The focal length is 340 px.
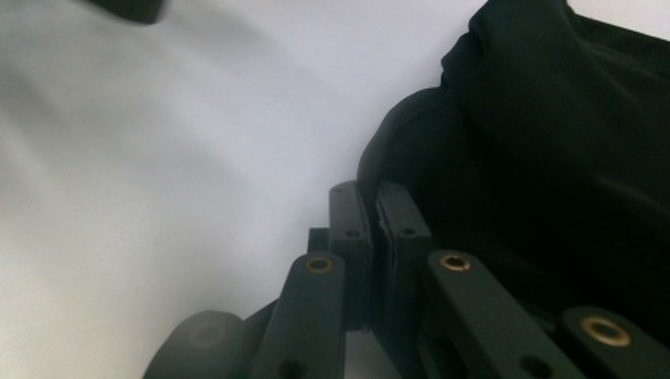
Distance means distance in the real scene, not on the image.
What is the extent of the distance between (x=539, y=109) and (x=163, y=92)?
0.16 m

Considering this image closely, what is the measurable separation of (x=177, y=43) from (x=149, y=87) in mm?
30

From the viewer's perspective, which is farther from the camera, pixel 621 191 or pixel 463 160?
pixel 463 160

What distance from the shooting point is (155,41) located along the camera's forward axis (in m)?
0.17

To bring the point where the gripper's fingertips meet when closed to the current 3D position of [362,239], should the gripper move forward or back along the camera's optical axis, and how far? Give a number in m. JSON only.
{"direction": "back", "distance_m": 0.037}

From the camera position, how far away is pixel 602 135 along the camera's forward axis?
0.12 meters

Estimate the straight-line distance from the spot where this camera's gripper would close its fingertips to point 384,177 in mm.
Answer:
15

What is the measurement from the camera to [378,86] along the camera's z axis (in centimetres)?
15.6

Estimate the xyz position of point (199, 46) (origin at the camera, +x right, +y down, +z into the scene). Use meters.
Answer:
(-0.066, -0.070, 0.168)

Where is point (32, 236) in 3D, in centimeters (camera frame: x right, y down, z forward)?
(-10.6, 1.7, 12.0)

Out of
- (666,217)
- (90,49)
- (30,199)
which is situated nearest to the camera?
(666,217)

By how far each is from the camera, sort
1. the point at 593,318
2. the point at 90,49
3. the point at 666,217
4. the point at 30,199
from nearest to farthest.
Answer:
the point at 593,318 → the point at 666,217 → the point at 30,199 → the point at 90,49

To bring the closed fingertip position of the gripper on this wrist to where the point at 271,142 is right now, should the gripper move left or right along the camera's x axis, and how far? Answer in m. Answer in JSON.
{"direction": "left", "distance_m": 0.035}

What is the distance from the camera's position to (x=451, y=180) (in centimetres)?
12.3

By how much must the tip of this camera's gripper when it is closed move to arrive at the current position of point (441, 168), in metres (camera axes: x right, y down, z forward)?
(0.030, -0.014, 0.013)

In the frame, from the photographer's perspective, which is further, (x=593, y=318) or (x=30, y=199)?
(x=30, y=199)

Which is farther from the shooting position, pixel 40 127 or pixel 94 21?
pixel 94 21

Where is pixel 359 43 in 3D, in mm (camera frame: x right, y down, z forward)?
(12, -72, 168)

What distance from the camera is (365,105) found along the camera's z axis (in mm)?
150

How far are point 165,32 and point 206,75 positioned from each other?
0.04 m

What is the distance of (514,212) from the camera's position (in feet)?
0.37

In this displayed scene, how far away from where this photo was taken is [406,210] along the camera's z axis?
0.280 ft

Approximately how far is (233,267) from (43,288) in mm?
61

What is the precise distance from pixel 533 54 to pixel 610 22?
66 mm

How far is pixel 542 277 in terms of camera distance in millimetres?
98

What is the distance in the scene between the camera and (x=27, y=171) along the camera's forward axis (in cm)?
13.3

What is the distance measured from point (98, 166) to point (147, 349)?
74 millimetres
